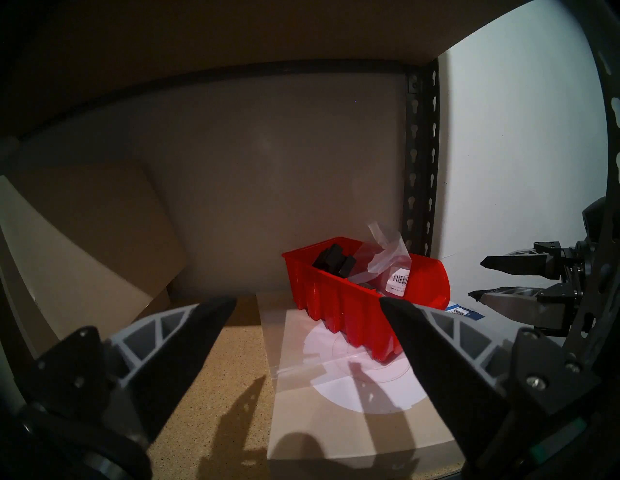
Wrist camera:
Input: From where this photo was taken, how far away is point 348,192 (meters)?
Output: 0.386 m
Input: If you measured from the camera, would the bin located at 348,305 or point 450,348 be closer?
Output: point 450,348
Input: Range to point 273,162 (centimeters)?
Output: 36.6 cm
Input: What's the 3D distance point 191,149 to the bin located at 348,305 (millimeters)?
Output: 330 mm
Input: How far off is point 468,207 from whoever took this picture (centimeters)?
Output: 40.9 cm
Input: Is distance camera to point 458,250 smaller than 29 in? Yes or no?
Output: yes
